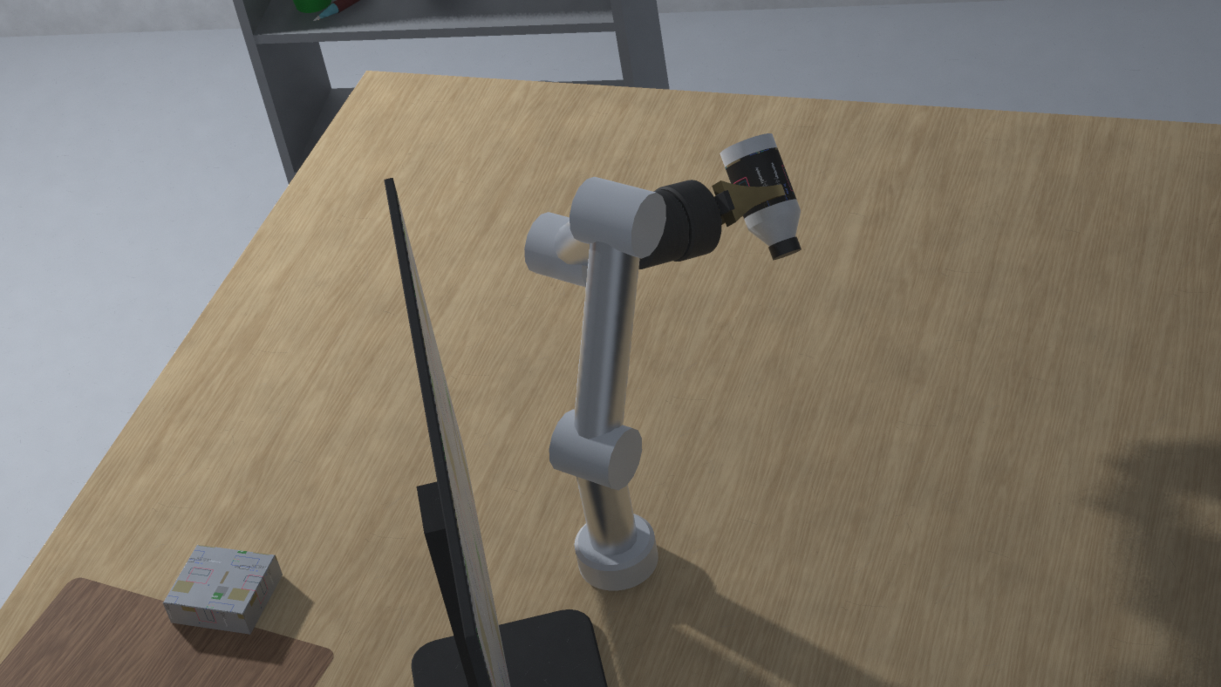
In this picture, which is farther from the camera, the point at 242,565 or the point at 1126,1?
the point at 1126,1

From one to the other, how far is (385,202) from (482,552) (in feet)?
2.421

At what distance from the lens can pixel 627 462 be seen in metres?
1.849

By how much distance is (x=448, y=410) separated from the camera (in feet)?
5.884

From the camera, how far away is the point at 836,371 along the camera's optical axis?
211.5 cm

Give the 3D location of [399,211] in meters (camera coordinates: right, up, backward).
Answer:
(-0.177, 0.111, -1.729)

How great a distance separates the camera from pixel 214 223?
155.84 inches

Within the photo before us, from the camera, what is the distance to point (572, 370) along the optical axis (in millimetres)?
2174

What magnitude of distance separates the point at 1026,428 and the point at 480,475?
54.2cm

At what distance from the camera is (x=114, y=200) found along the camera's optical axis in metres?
4.064

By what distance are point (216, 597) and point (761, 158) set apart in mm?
671

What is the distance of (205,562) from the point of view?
1.994 m

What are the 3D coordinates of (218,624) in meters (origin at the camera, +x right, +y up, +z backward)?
(-0.372, -0.267, -1.959)

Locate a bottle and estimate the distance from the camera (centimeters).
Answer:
[766,171], 200.5 centimeters

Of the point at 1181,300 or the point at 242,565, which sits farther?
the point at 1181,300

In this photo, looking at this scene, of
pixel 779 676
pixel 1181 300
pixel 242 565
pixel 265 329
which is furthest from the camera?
pixel 265 329

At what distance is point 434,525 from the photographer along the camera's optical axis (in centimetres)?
163.2

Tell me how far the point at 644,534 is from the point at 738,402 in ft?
0.754
